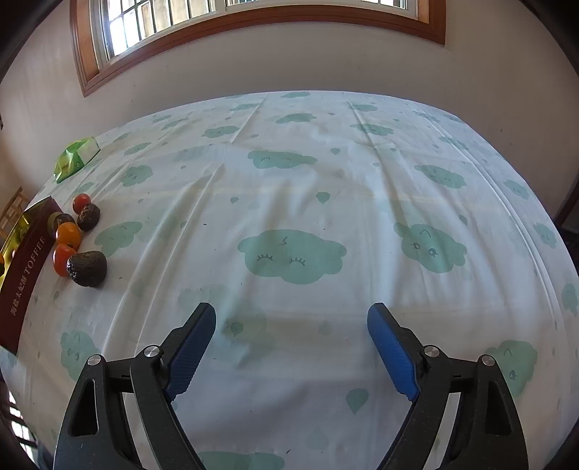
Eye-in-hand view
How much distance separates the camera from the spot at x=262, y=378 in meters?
That's 0.099 meters.
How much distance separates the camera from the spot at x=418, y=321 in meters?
That's 0.112 meters.
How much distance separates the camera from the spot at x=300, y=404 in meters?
That's 0.090 meters.
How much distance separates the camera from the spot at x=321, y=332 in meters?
That's 0.115 meters.
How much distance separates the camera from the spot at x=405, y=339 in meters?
That's 0.078 meters.
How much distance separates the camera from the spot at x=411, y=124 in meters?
That's 0.307 meters.
